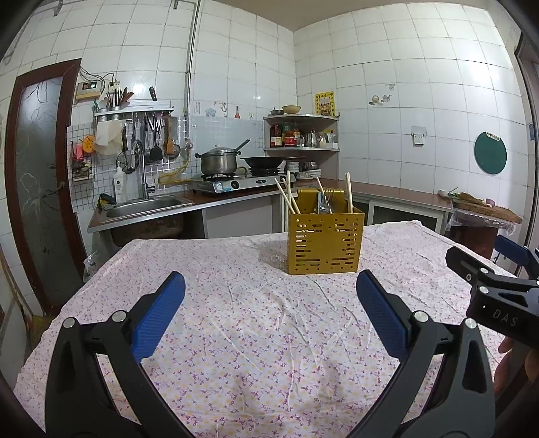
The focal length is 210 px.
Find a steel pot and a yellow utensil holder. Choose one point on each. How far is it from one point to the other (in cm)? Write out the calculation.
Steel pot: at (219, 160), depth ≈ 127.2 cm
Yellow utensil holder: at (324, 244), depth ≈ 39.9 cm
Gap in the image plane ≈ 58.6 cm
Depth gap = 127.2 - 39.9 = 87.3 cm
Total distance = √(gap in the image plane² + depth gap²) = √(58.6² + 87.3²) = 105.1 cm
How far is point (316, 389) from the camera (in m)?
0.165
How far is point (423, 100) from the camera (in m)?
1.205
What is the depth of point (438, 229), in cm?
94.3
